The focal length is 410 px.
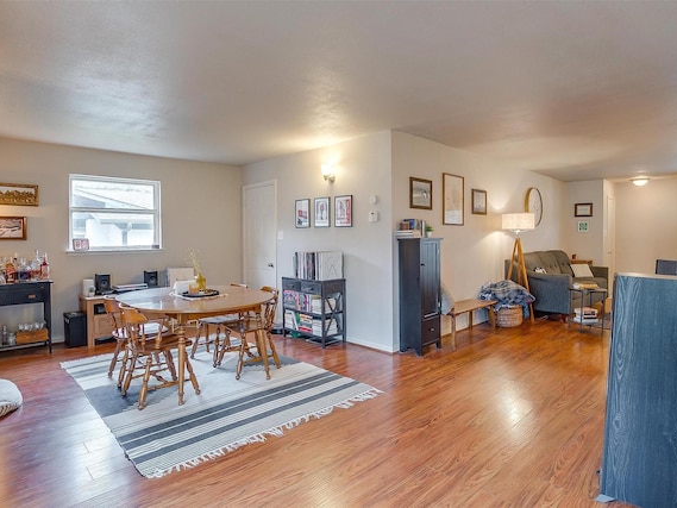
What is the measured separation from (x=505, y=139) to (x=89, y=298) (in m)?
5.26

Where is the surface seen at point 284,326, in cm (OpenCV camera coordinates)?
(-69, 93, 528)

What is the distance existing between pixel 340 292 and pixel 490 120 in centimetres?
245

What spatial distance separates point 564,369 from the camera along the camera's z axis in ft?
13.0

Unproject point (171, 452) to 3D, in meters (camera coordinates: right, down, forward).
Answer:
(-0.98, 1.17, 2.43)

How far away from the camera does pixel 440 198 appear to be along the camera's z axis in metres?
5.08

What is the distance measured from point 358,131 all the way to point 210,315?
248 cm

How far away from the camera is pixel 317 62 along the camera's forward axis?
8.66 ft

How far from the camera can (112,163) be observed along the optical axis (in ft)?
17.6

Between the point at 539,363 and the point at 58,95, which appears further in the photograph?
the point at 539,363

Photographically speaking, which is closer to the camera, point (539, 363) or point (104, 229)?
point (539, 363)

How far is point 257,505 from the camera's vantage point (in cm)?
197

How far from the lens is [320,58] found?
102 inches

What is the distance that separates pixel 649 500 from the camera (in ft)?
6.33

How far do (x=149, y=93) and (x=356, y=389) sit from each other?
2.87 m

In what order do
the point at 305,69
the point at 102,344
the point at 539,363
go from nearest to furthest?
1. the point at 305,69
2. the point at 539,363
3. the point at 102,344

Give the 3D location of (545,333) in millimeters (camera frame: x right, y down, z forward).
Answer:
(2728, 1050, 5413)

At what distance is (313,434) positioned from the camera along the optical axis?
105 inches

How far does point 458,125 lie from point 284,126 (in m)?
1.76

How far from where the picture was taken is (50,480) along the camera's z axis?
217 centimetres

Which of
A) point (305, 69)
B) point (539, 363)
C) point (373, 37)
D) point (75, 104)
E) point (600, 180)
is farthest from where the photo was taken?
point (600, 180)

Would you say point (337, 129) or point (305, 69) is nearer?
point (305, 69)

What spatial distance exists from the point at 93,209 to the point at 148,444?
3.81 meters
